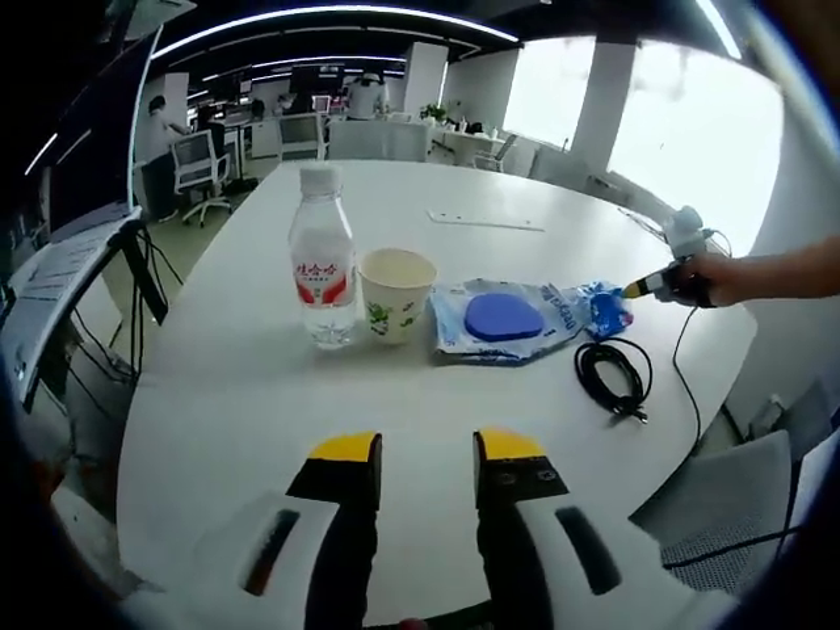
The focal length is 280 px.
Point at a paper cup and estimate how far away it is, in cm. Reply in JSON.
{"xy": [398, 276], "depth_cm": 28.0}
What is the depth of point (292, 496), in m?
0.060
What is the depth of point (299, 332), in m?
0.278
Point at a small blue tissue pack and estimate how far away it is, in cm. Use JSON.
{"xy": [494, 322], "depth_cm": 32.0}
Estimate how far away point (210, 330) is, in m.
0.253
